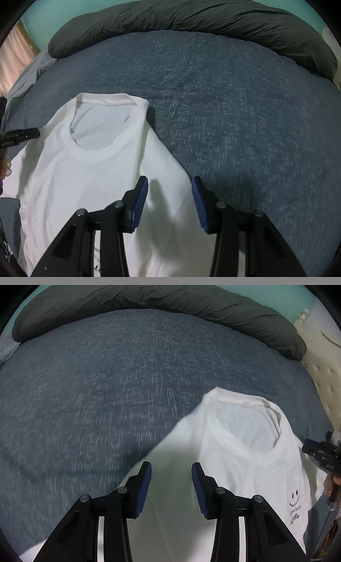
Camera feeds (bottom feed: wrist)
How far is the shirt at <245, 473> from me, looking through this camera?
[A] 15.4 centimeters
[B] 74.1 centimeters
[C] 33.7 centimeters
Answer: [A] 15.4 centimeters
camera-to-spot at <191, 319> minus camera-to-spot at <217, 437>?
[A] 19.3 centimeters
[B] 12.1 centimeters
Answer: [A] 19.3 centimeters
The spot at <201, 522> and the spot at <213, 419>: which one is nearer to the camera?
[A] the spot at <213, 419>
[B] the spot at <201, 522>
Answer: [B] the spot at <201, 522>
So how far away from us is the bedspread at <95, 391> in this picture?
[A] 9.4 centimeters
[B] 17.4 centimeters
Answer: [B] 17.4 centimeters
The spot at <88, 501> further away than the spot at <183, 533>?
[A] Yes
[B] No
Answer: [B] No
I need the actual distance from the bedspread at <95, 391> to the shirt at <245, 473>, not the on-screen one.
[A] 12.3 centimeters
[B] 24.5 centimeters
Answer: [B] 24.5 centimeters
